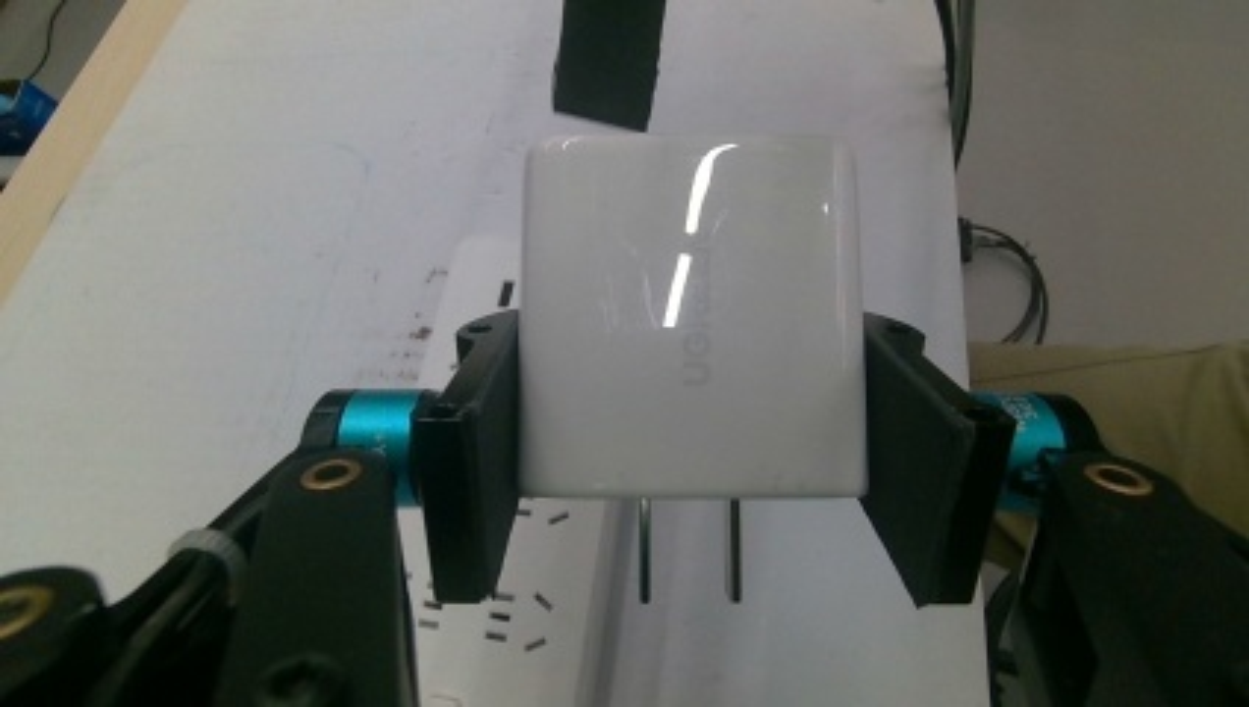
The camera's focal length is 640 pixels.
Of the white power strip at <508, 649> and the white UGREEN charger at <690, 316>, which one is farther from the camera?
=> The white power strip
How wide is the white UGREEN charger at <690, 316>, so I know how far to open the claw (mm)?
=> Approximately 49 millimeters
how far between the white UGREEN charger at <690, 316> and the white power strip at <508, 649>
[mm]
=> Approximately 166 millimeters
